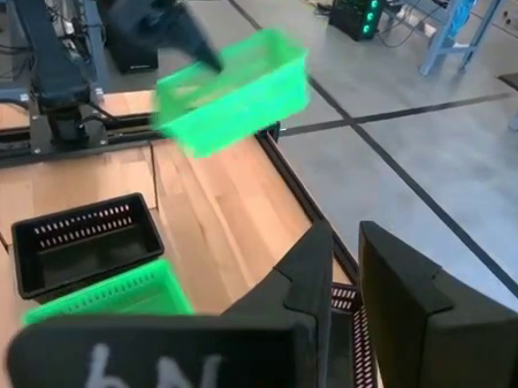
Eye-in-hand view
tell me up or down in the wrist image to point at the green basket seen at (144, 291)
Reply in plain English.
Down, in the camera frame.
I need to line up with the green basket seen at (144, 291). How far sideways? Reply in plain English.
About 0.214 metres to the left, I think.
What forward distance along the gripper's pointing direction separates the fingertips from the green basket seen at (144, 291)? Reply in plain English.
About 0.295 metres, forward only.
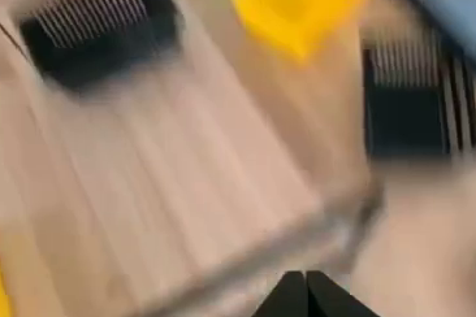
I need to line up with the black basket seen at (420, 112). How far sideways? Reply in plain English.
About 0.157 metres to the right, I think.
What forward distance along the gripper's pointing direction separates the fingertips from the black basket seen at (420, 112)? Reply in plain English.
About 0.377 metres, forward only.
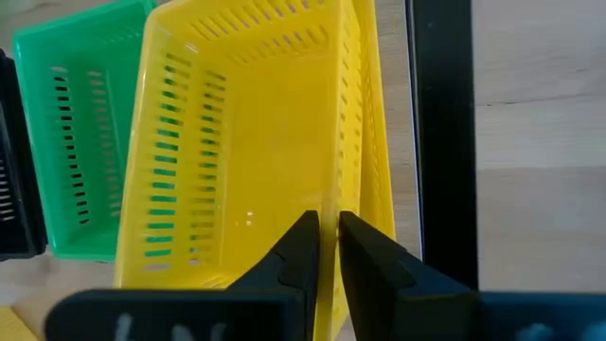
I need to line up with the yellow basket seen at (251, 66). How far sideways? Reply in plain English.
About 0.045 metres to the left, I think.
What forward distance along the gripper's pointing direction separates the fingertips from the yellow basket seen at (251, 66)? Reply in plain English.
About 0.115 metres, forward only.
